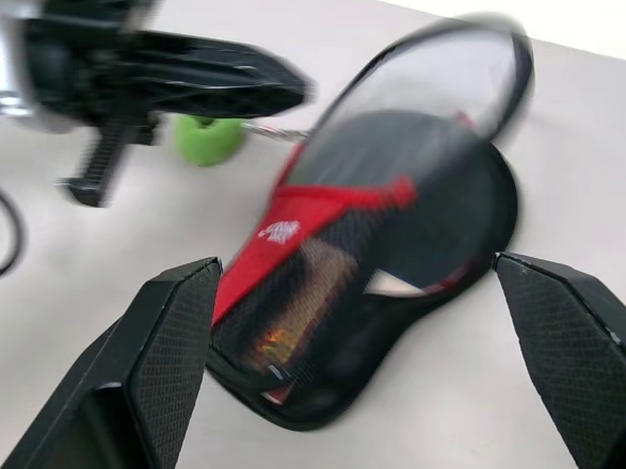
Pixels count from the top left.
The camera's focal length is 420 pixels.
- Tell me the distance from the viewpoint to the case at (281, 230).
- 26.5 cm.
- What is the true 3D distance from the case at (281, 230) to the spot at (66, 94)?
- 13.7 cm.
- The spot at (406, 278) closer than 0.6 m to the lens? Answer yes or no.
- Yes.
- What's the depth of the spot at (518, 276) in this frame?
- 9.5 cm.
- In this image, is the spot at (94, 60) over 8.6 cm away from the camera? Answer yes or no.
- Yes.
